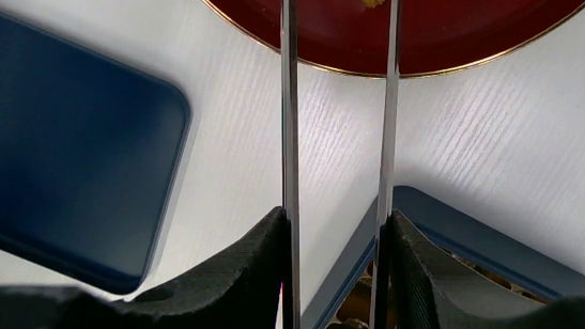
Query: To move the plate at <481, 26> away from the middle of the image, do I slide it left or right?
Result: Right.
Query: If this photo were flipped vertically, which side would the plate at <481, 26> be on, left or right?
Result: Right.
